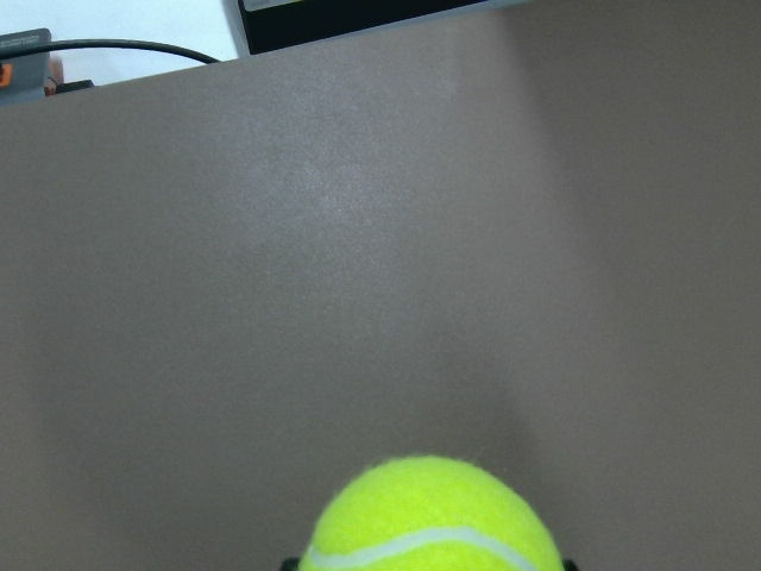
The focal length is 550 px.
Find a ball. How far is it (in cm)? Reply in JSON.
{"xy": [421, 512], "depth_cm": 13.5}
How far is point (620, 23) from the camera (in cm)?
23.2
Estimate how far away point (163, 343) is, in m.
0.19
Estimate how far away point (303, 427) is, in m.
0.18
